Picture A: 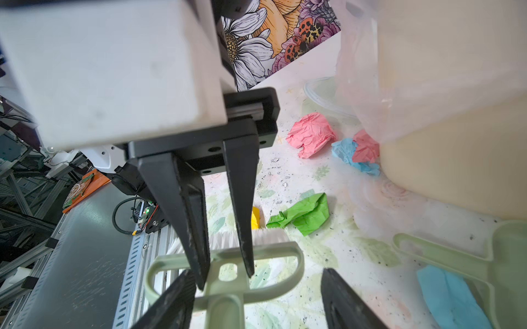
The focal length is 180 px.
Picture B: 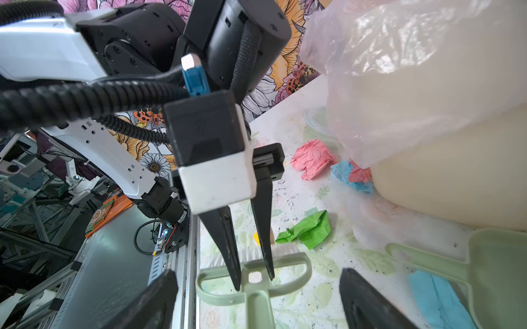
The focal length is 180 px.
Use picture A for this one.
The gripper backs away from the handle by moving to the left.
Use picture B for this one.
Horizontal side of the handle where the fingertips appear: left
